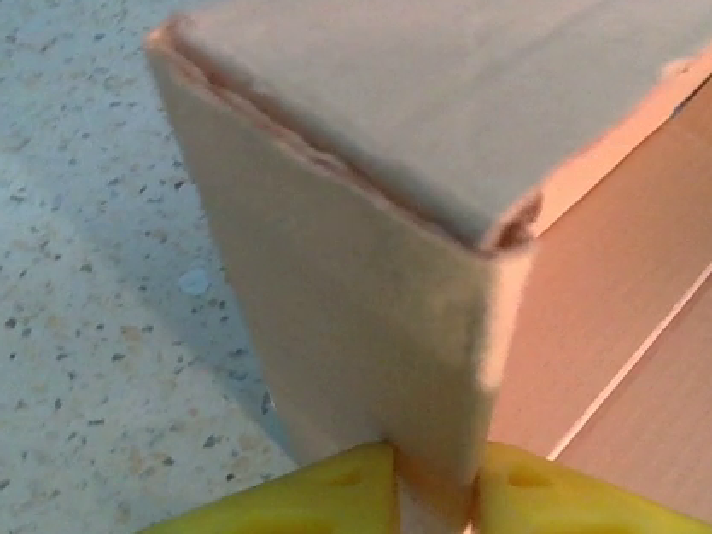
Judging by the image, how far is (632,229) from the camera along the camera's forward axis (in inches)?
6.66

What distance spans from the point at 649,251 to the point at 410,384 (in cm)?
12.1

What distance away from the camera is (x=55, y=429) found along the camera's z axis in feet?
0.474

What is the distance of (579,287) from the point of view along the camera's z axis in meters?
0.159

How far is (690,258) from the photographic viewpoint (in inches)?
6.44

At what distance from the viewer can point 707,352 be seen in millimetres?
149

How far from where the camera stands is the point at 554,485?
0.075 m

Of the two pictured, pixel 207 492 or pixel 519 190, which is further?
pixel 207 492

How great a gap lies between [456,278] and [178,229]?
138 mm

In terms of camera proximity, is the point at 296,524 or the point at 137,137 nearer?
the point at 296,524

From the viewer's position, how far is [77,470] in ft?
0.458

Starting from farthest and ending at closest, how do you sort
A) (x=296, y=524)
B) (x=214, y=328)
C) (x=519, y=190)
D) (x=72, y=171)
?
(x=72, y=171)
(x=214, y=328)
(x=296, y=524)
(x=519, y=190)

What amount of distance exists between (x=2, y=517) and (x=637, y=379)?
0.434 feet

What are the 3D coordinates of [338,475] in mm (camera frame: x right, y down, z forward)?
(-2, 25, 81)

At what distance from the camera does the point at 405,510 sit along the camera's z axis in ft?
0.335

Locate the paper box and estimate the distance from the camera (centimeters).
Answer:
(444, 103), 4.9 centimeters

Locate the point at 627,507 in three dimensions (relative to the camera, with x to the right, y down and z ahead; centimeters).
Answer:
(2.9, 2.6, 6.9)

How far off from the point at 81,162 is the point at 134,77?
0.037 meters
